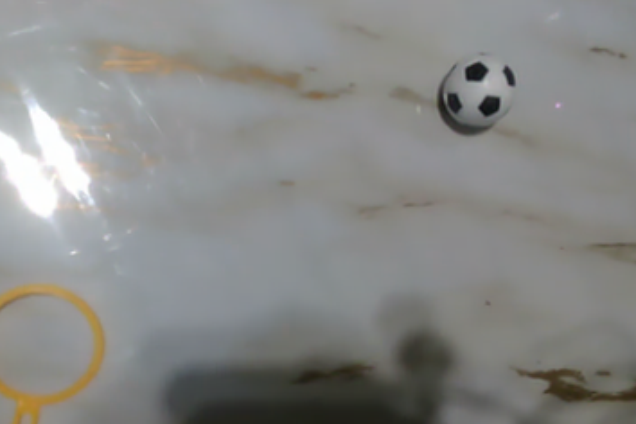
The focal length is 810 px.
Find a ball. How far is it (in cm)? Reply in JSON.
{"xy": [477, 92], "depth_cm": 39.9}
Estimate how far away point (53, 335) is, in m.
0.398
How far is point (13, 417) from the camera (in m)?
0.398
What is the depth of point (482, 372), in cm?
44.3
